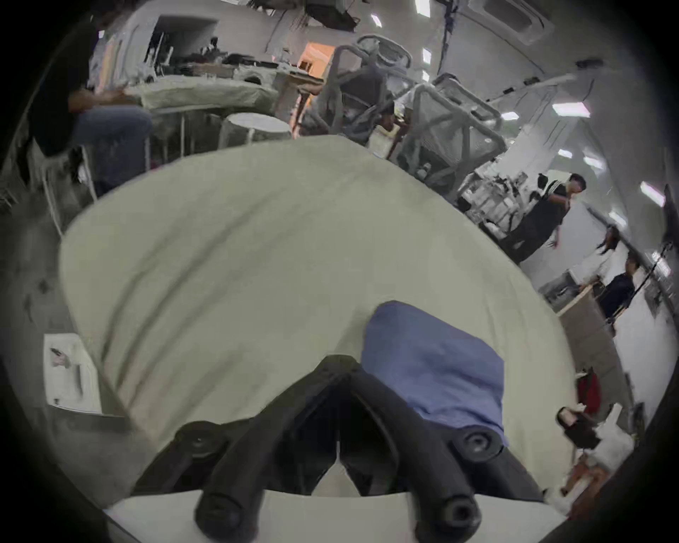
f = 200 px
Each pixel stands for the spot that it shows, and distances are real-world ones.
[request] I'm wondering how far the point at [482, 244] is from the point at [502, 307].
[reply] 387 mm
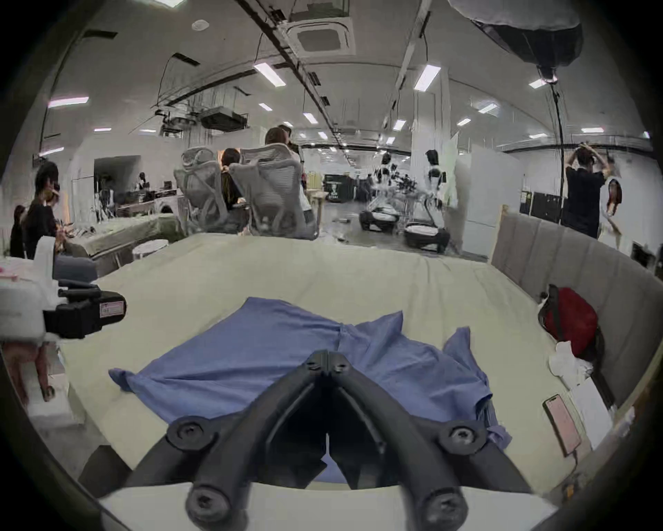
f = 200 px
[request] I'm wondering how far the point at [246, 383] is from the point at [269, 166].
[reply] 1048 mm
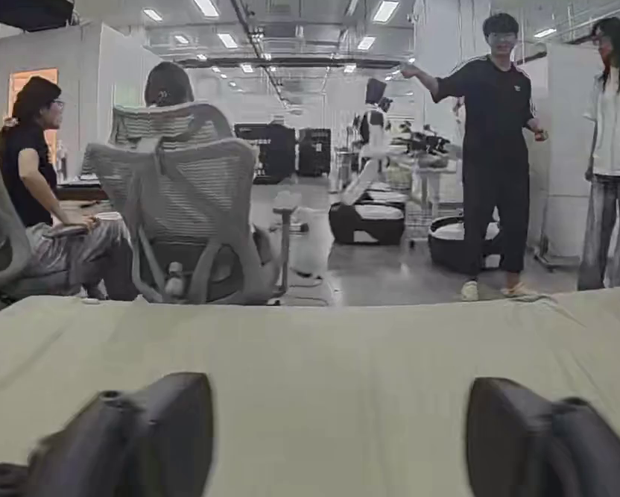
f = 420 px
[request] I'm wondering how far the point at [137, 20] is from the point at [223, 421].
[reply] 8905 mm
